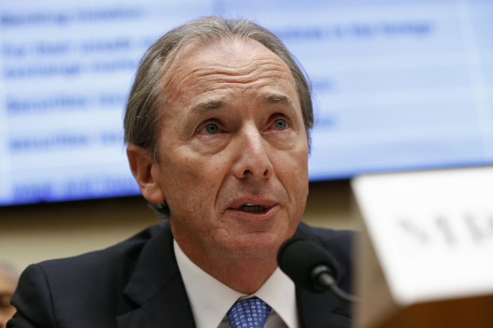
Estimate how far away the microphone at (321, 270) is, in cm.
199.7
